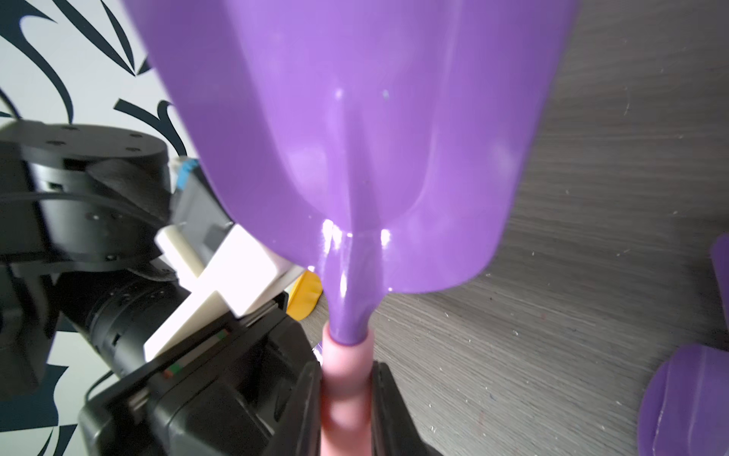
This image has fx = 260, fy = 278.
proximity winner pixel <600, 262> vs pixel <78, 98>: pixel <600, 262>
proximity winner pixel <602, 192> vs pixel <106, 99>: pixel <602, 192>
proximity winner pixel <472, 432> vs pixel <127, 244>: pixel <127, 244>
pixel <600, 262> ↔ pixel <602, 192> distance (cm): 6.0
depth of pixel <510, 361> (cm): 22.4
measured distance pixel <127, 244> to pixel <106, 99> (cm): 48.8
